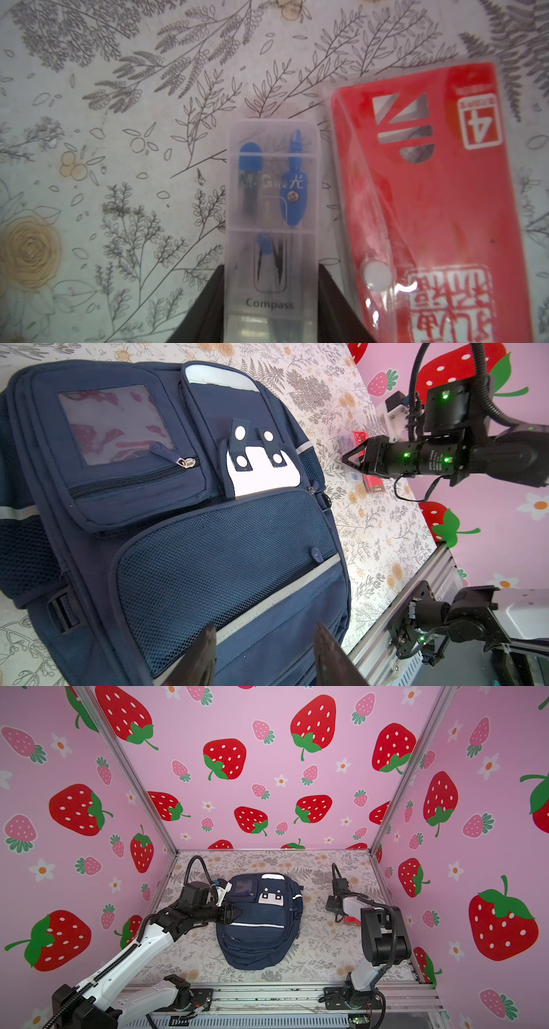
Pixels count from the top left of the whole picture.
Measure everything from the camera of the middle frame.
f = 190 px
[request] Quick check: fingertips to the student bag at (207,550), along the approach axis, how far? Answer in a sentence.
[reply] Along the gripper's pointing direction, the student bag at (207,550) lies ahead of the fingertips by 0.085 m.
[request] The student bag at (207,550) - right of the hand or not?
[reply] no
